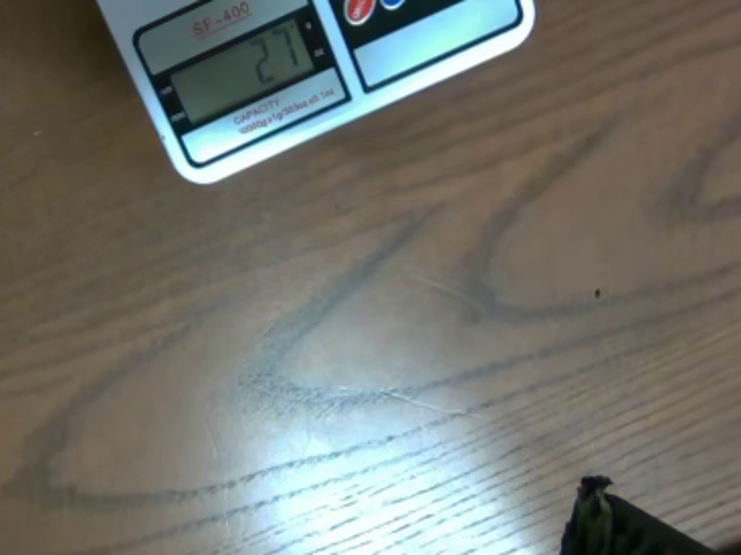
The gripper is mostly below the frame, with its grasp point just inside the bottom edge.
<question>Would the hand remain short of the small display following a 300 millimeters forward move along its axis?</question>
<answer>nope</answer>
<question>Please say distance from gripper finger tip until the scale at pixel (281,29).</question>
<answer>201 millimeters</answer>
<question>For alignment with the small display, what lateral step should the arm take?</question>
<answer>4 millimeters left</answer>
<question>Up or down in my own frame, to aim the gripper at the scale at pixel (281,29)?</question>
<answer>up</answer>
